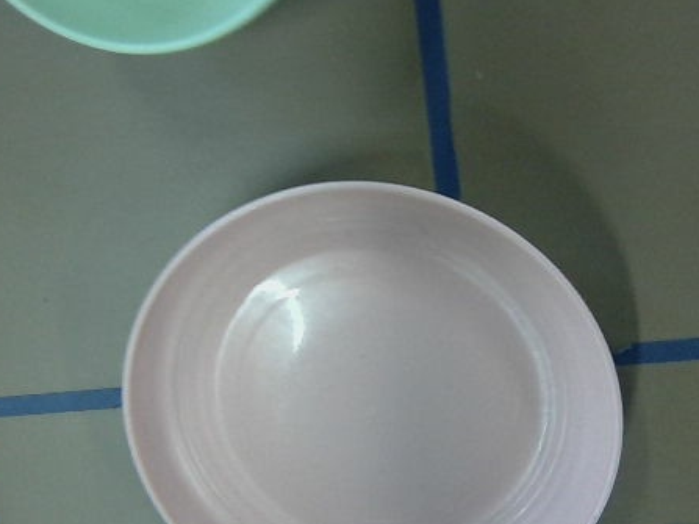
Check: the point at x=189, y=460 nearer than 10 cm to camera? no
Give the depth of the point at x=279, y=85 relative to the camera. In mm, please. 301 mm
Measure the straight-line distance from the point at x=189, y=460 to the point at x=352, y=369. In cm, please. 8.3 cm
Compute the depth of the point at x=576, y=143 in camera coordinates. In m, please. 0.290 m
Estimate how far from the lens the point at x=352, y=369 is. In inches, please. 12.4 in
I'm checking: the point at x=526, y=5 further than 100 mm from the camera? yes
